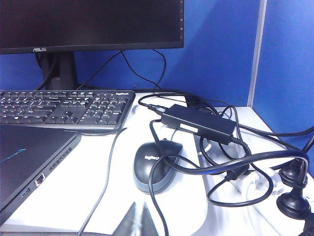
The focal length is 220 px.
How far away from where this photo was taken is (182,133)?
16.23 inches

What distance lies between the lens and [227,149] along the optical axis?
453mm

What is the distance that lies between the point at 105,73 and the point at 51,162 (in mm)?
397

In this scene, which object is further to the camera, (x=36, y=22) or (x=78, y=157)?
(x=36, y=22)

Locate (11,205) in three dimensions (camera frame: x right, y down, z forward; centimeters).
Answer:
(-16.4, 9.7, 24.5)

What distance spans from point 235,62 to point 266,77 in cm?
10.4

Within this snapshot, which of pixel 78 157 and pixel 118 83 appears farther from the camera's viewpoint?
pixel 118 83

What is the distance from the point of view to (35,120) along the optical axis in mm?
436

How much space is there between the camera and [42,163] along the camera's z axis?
30.7 cm

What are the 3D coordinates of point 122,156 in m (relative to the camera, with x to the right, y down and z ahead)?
(-0.058, 0.060, 0.348)

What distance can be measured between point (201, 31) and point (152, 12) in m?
0.209

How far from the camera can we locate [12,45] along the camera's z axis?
49.0 centimetres

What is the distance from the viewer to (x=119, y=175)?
1.003 feet

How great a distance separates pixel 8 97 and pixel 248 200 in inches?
20.72

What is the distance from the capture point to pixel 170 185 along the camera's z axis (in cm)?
28.2

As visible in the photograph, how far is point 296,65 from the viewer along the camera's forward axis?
422 mm

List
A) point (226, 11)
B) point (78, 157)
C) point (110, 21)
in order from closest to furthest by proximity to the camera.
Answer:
point (78, 157) → point (110, 21) → point (226, 11)

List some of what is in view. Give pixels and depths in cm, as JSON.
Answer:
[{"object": "power brick", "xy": [198, 122], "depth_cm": 40.5}, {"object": "mouse", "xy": [143, 168], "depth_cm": 27.4}]
